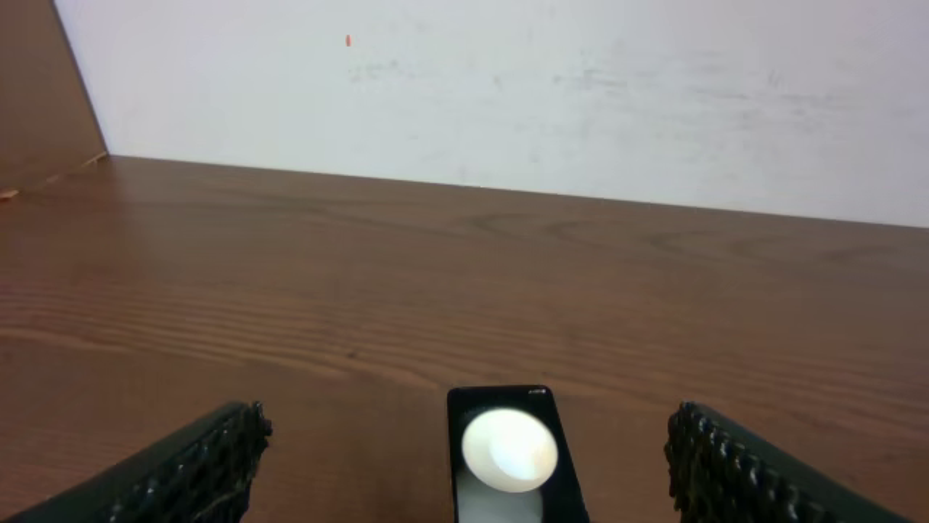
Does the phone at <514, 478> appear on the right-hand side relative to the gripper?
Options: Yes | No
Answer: Yes
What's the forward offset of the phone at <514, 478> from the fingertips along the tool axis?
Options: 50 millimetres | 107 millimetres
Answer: 107 millimetres
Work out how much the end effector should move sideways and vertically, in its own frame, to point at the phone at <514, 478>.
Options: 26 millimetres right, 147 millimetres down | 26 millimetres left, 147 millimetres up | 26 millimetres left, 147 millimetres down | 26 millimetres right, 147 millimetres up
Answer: 26 millimetres right, 147 millimetres down
